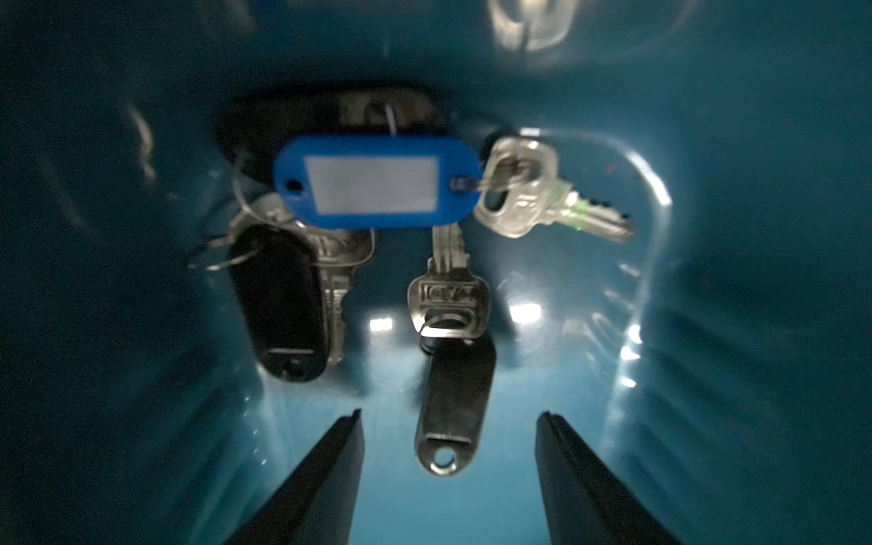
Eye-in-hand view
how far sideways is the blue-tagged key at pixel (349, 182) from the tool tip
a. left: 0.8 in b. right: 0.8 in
a.
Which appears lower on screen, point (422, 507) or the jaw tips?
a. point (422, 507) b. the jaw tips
a.
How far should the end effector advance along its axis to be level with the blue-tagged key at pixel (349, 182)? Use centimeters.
0.7 cm
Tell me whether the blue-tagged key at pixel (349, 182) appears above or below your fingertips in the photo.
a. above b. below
a.
